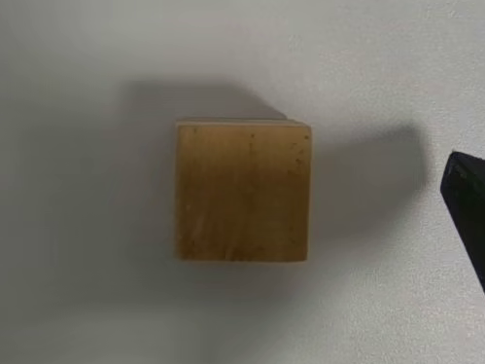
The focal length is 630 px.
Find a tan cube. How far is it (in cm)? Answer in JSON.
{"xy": [244, 190], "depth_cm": 11.8}
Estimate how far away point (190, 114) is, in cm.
14.3
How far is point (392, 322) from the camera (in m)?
0.147
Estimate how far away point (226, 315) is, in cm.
14.8
